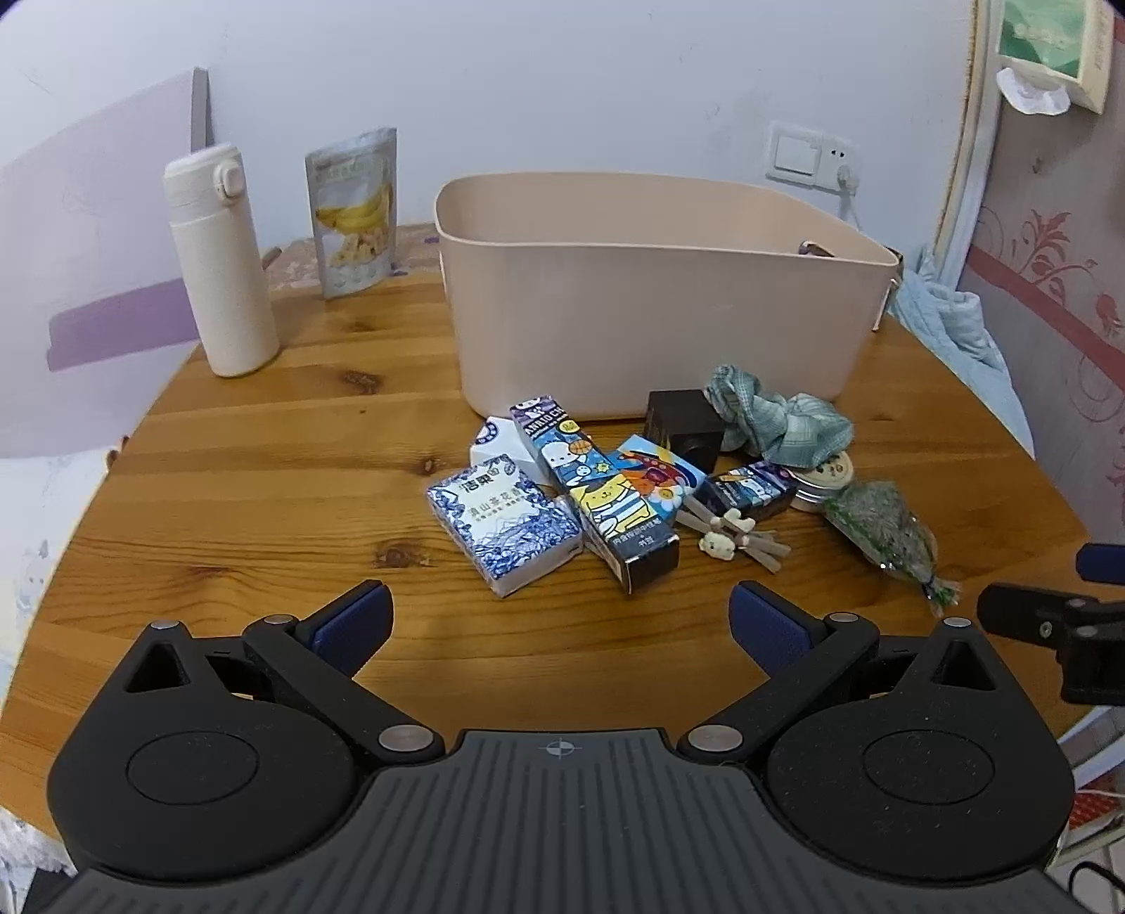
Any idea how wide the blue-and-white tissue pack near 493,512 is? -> Approx. 6.4 cm.
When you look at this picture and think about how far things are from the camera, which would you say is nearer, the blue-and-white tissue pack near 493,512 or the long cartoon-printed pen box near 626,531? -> The long cartoon-printed pen box.
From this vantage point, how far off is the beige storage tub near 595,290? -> Approx. 24.5 cm.
